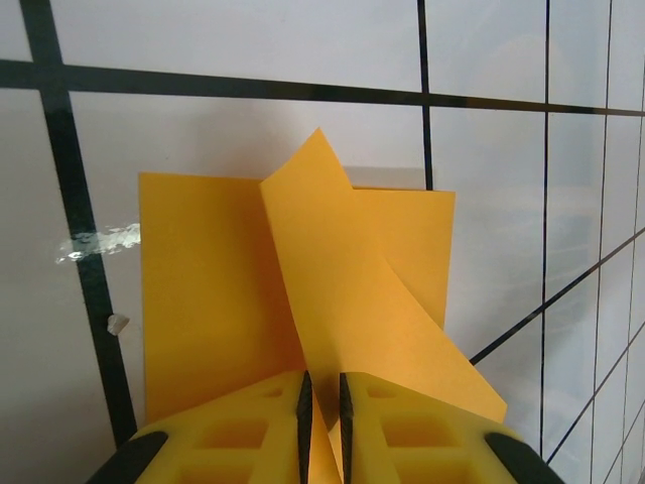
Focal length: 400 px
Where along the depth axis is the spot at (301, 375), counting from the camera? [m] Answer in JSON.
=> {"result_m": 0.086}
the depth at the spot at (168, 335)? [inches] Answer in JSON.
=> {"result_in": 3.0}
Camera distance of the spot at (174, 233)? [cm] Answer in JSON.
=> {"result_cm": 7.6}
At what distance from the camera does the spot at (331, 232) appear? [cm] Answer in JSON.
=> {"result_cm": 9.6}
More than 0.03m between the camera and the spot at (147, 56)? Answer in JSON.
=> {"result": true}
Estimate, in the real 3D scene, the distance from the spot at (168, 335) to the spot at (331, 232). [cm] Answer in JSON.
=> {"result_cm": 4.2}
